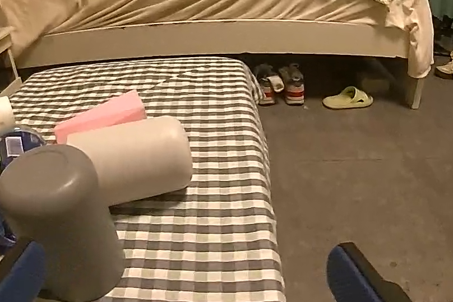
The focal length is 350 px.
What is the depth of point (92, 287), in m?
0.222
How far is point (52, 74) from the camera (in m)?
0.592
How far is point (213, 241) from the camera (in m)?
0.270
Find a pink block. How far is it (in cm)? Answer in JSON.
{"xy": [124, 108], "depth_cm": 33.9}
